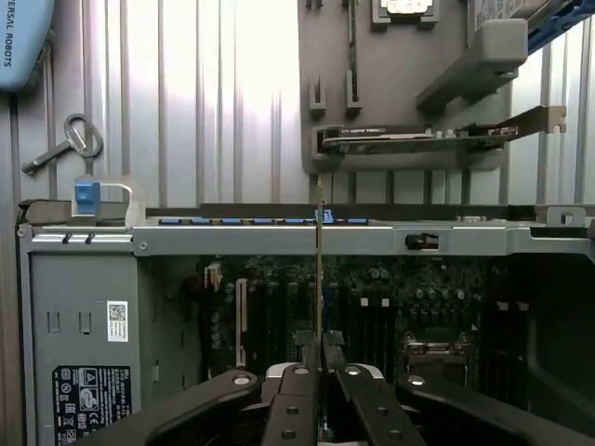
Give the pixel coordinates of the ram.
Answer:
(319,268)

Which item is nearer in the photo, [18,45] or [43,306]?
[43,306]

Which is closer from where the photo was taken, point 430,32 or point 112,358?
point 112,358

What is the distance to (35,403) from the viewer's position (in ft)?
0.739

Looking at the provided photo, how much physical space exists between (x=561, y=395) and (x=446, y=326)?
107 millimetres

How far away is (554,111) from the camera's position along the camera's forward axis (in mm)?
251

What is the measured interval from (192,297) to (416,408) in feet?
0.858

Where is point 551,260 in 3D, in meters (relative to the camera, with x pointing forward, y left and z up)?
(0.328, -0.231, -0.030)

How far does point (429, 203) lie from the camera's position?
14.60 inches

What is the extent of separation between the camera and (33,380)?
0.734 feet

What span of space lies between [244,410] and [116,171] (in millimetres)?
348

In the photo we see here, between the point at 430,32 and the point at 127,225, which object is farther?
the point at 430,32

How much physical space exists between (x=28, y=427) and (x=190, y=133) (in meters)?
0.273

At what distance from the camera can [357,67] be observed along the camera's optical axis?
1.156 feet

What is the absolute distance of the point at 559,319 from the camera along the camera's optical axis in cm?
32.5

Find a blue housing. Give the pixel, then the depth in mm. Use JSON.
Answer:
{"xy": [19, 45], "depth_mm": 336}

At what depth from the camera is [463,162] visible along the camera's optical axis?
37.3 centimetres

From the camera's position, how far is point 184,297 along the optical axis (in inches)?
12.31

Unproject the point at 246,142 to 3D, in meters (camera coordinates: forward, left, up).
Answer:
(0.374, 0.051, 0.087)
